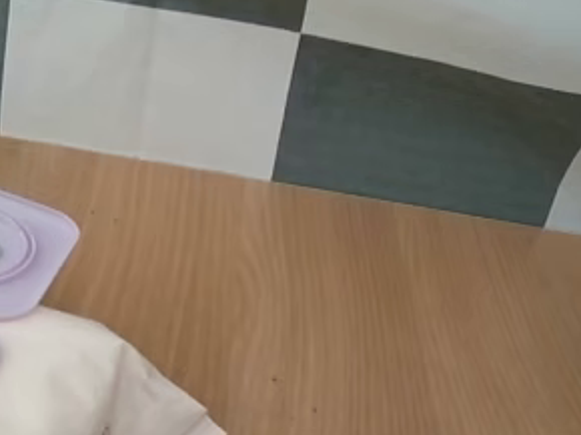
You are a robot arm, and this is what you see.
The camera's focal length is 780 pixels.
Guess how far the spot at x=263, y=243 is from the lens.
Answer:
It's roughly 15.5 in from the lens.
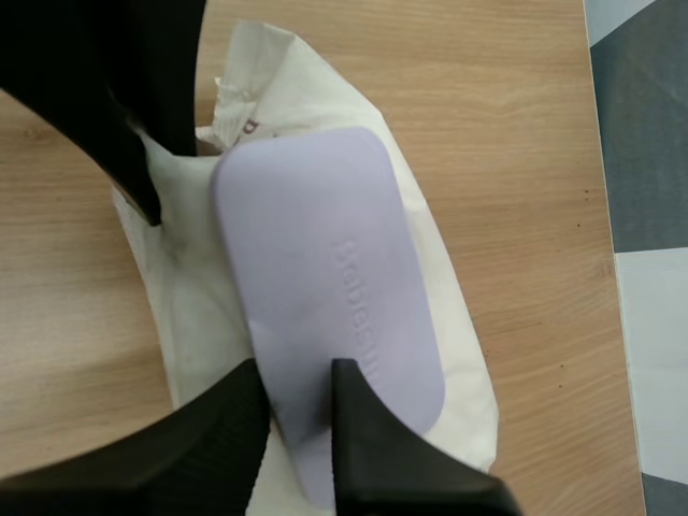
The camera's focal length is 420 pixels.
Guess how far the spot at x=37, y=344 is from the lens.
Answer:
It's roughly 6.3 in from the lens.
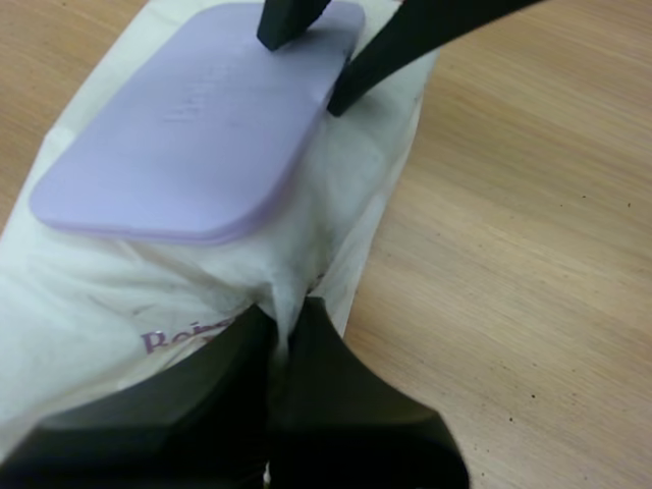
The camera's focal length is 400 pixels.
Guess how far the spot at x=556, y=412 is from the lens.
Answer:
It's roughly 6.2 in from the lens.
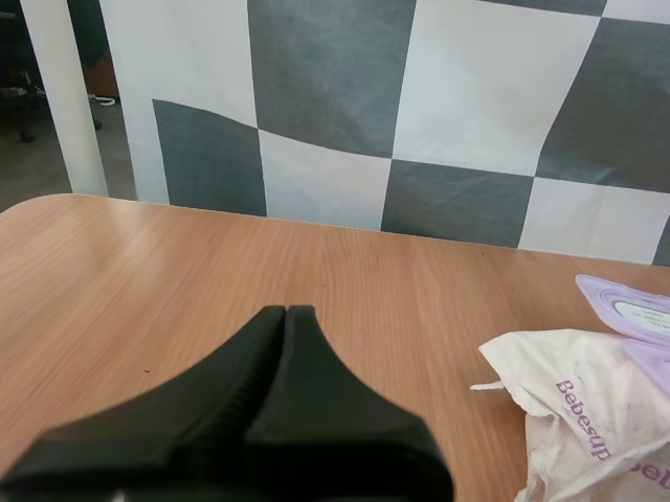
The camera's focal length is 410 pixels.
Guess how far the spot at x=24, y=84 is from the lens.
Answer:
It's roughly 87.4 in from the lens.
